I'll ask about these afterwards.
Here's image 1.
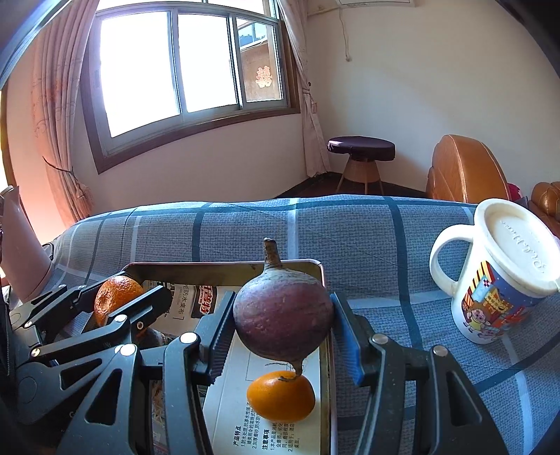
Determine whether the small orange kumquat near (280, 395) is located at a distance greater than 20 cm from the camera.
No.
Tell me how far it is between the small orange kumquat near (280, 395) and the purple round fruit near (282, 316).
Roughly 5.4 cm.
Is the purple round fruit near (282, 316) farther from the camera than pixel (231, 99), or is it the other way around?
Pixel (231, 99).
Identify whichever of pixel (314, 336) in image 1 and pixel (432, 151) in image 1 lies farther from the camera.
Pixel (432, 151) in image 1.
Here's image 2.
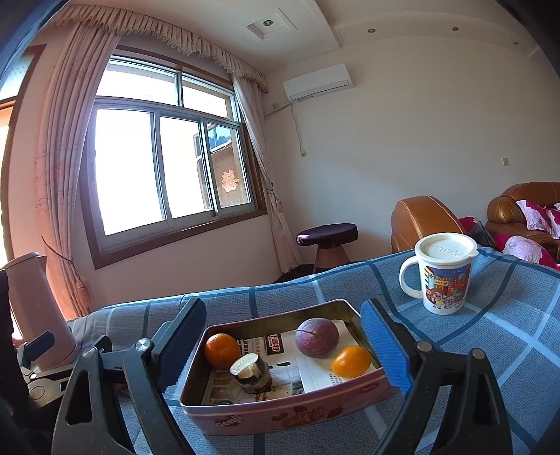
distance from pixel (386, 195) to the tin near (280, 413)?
Roughly 236.8 cm.
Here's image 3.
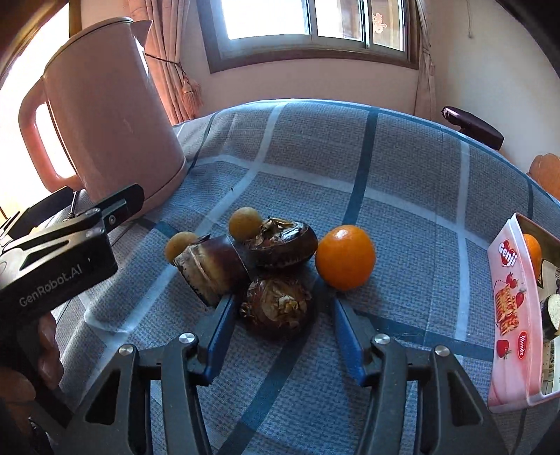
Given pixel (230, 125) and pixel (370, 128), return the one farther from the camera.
Pixel (230, 125).
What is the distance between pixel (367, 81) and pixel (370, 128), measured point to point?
Roughly 144.6 cm.
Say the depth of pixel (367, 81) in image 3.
Roughly 109.6 cm.
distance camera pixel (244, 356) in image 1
Roughly 14.7 cm.
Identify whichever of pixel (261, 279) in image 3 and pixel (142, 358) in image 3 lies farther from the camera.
Pixel (261, 279) in image 3.
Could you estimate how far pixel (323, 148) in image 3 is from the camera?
Roughly 19.1 cm.
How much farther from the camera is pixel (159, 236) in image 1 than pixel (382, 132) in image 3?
5.7 cm.
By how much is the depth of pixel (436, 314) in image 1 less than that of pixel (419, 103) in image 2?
148.4 cm.
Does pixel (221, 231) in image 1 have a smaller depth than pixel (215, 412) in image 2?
No.
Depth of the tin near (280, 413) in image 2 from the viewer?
Roughly 13.3 cm.
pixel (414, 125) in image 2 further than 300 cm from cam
No.
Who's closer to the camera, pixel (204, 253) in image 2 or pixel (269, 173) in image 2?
Pixel (204, 253) in image 2.
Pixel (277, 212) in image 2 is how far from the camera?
Roughly 237.4 cm.
